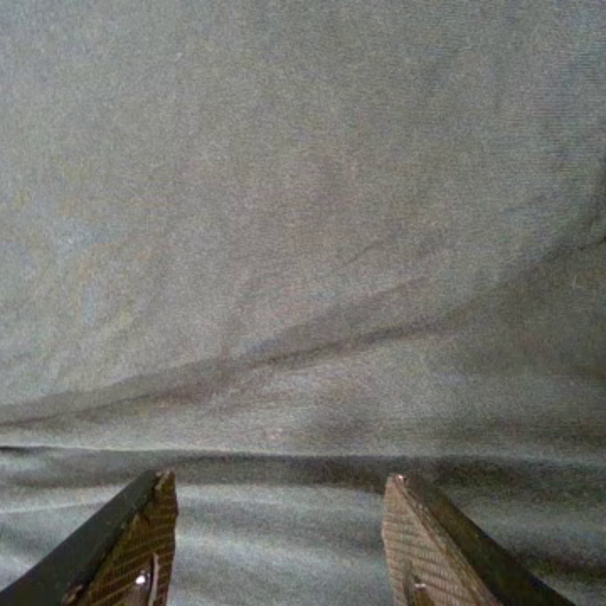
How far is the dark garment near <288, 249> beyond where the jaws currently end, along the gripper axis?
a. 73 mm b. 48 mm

a

